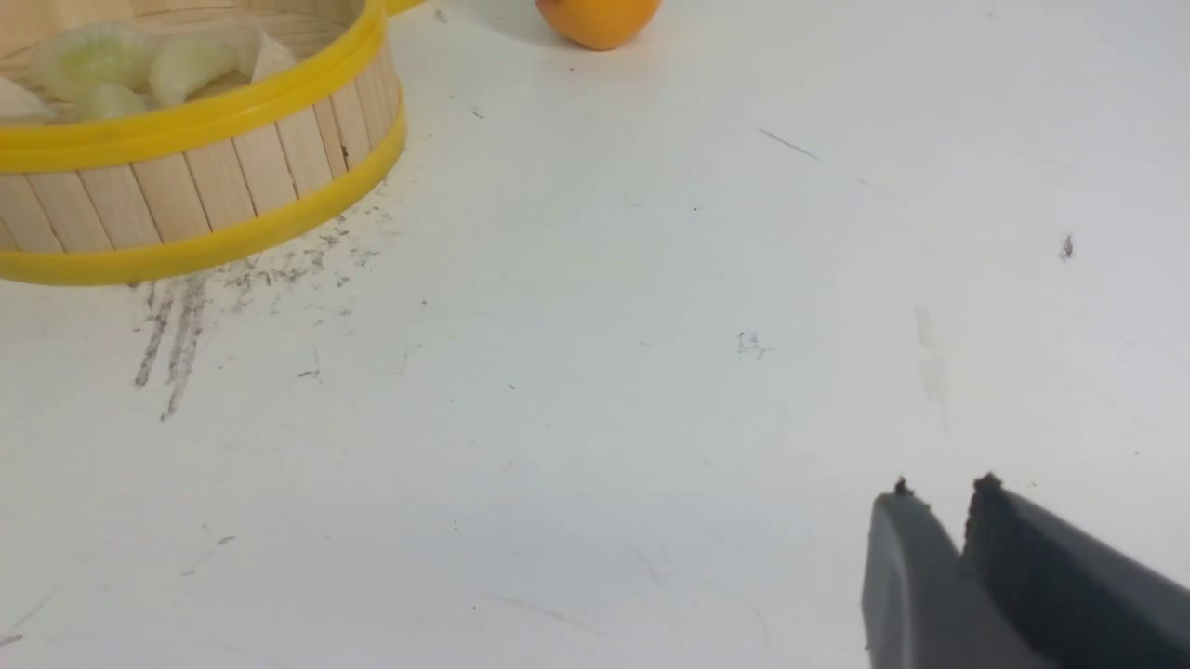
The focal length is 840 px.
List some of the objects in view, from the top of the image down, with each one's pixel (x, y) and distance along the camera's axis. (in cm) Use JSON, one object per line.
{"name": "pale green dumpling", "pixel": [72, 62], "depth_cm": 40.4}
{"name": "pale green dumpling", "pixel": [183, 64], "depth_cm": 38.8}
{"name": "pale green dumpling", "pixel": [106, 100], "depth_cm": 37.3}
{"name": "yellow wooden steamer basket", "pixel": [215, 178], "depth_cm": 33.1}

